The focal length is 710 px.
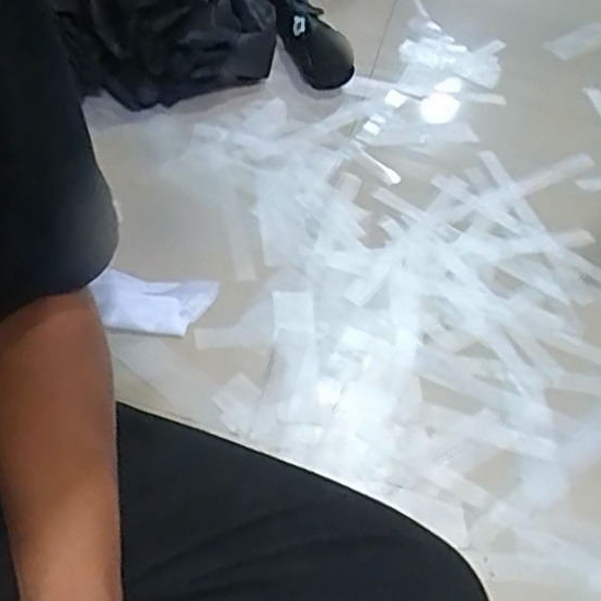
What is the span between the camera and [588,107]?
3.317 feet

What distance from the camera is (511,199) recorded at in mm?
845

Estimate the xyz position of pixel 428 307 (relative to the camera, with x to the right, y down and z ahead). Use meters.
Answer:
(0.130, 0.006, 0.729)

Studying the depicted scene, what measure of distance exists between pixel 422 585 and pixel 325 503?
73 mm

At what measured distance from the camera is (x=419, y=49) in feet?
3.349

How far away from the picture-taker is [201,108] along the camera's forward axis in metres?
0.875

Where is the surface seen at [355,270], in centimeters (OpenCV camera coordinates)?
(5.7, -3.1, 74.9)

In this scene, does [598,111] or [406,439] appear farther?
[598,111]

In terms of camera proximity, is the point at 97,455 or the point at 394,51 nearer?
the point at 97,455

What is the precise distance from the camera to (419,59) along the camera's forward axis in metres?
1.012

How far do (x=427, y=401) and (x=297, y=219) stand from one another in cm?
25.0

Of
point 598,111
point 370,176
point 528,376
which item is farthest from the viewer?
point 598,111

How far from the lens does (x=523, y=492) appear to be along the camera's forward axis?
621 millimetres

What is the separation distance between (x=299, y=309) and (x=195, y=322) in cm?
10.6

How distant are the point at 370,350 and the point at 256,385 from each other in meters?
0.120

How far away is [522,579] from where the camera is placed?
1.878 ft

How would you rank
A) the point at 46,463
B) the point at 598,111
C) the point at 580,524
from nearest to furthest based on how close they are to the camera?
the point at 46,463, the point at 580,524, the point at 598,111

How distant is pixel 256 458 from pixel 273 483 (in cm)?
2.4

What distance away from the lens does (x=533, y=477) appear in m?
0.629

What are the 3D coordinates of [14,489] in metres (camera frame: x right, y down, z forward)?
(-0.137, 0.091, 0.332)

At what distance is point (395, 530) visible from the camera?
0.396 metres

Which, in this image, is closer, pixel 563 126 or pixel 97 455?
pixel 97 455

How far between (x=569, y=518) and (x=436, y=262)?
0.286 meters
